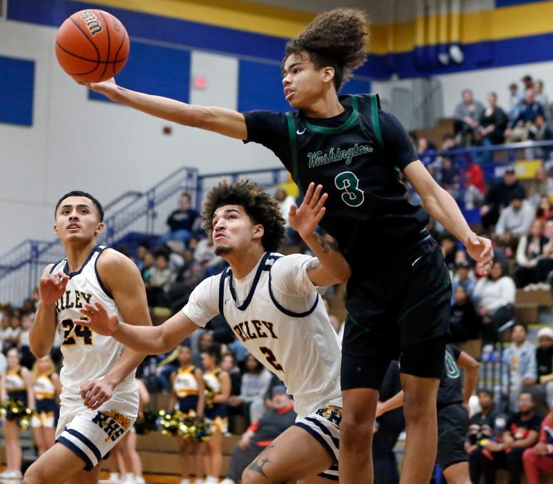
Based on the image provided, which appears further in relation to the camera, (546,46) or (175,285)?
(546,46)

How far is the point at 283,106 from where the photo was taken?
27356 millimetres

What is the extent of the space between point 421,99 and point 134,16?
6.95 meters

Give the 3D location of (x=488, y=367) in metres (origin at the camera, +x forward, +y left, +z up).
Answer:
(15.02, -2.79, -1.66)

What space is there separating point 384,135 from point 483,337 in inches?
417

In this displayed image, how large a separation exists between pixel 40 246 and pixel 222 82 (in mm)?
6013

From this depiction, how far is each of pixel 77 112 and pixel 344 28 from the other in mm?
19805

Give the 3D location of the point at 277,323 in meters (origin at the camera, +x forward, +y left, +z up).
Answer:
(5.71, -0.01, -0.41)

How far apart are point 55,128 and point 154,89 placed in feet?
7.99

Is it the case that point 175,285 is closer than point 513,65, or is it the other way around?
point 175,285

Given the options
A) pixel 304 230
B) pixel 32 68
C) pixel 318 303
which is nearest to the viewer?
pixel 304 230

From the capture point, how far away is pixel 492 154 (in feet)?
67.8

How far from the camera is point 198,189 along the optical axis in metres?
24.8

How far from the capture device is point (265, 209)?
601 centimetres

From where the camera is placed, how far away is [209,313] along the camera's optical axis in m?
5.95

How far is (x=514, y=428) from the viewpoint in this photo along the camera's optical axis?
43.8ft

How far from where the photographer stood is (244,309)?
5783 mm

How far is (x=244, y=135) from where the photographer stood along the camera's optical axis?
5.22m

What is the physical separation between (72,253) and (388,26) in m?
23.0

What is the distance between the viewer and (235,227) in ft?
19.3

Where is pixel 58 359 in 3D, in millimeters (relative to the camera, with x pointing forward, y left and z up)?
(17517, 3364, -1813)

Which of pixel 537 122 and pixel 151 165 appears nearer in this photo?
pixel 537 122

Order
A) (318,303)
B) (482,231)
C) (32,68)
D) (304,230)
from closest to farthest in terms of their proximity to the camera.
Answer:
1. (304,230)
2. (318,303)
3. (482,231)
4. (32,68)
